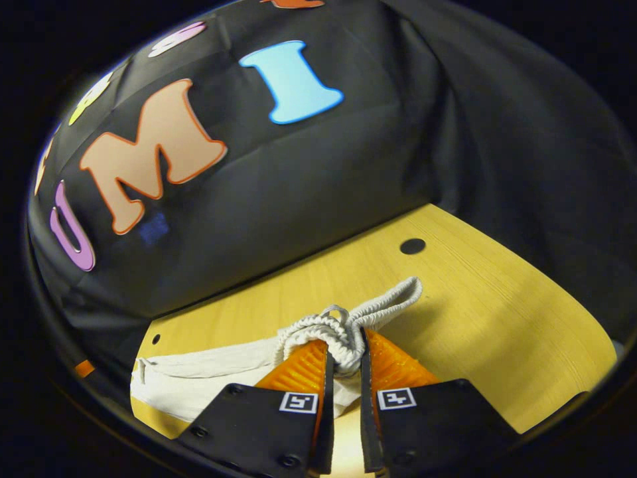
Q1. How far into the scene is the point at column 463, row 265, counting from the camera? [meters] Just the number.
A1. 0.302

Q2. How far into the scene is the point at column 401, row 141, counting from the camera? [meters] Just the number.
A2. 0.424

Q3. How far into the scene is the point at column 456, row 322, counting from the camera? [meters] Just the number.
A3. 0.224

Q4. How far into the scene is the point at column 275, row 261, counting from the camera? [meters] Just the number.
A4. 0.509

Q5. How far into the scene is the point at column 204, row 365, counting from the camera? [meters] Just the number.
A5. 0.303

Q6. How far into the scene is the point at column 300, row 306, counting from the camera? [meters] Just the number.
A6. 0.388

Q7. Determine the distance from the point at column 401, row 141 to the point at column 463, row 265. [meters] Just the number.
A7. 0.341

